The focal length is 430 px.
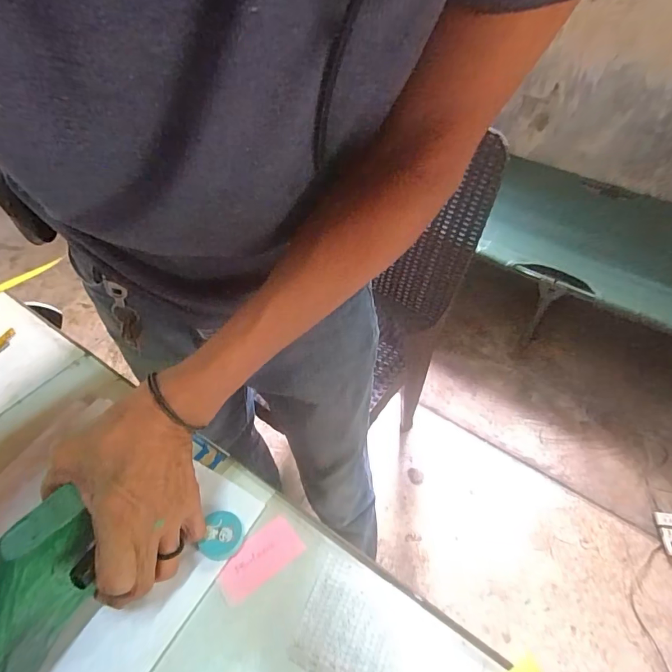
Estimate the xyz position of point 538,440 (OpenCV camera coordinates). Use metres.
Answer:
(0.601, 0.315, 1.296)

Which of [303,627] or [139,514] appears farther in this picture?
[303,627]

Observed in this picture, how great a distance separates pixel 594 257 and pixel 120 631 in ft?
5.554

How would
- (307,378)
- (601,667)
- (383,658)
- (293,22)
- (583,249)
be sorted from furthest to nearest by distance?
(583,249) > (601,667) > (307,378) > (383,658) > (293,22)

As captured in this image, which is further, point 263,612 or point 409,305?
point 409,305

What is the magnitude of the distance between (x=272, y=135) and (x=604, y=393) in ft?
4.972

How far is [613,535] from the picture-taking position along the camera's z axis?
44.07 inches

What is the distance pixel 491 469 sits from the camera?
3.976 ft

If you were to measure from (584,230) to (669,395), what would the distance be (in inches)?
24.44

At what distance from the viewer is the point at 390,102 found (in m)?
0.252

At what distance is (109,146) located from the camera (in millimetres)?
230

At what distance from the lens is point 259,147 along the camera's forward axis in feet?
0.791

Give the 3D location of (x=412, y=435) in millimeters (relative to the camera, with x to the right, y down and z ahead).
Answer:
(223, 299, 1275)

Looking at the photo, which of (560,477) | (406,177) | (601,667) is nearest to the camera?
(406,177)

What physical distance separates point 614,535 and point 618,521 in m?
0.040

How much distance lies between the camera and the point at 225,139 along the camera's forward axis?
0.228 metres

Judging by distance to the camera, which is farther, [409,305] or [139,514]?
[409,305]

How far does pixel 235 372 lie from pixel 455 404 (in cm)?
115.1

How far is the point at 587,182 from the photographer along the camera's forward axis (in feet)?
5.231

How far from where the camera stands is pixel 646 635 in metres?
0.967

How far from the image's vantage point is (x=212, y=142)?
227 millimetres

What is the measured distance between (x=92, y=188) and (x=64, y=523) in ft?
0.720

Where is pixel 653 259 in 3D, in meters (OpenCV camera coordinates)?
(1.044, -0.244, 1.495)
